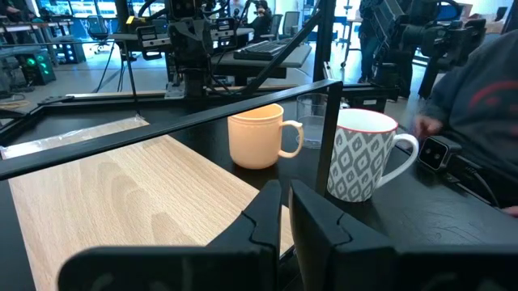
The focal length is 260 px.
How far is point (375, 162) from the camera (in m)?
0.309
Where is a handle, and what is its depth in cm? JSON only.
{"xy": [286, 154], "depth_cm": 41.0}
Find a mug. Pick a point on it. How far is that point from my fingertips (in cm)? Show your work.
Where the fingertips would meet: at (285, 193), depth ≈ 11.0 cm
Mug: at (366, 137), depth ≈ 29.1 cm
Forward = object depth - fingertip depth = 29.1 - 11.0 = 18.1 cm
Right of the fingertips ≈ 10.7 cm
Down from the fingertips ≈ -3.1 cm
Distance = sqrt(forward^2 + right^2 + down^2) = sqrt(18.1^2 + 10.7^2 + (-3.1)^2) = 21.3 cm
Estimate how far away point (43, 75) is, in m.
4.063
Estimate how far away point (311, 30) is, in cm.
73.2
